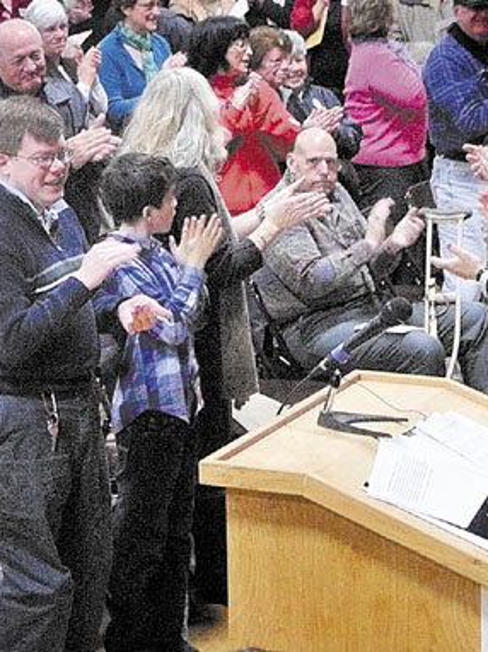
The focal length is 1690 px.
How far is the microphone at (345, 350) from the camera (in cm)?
412.5
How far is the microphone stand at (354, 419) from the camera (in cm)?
424.4
